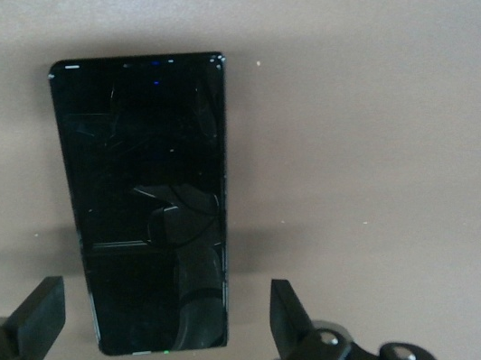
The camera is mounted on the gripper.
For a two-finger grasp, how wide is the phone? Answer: 7.0 cm
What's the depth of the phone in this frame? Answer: 16.0 cm
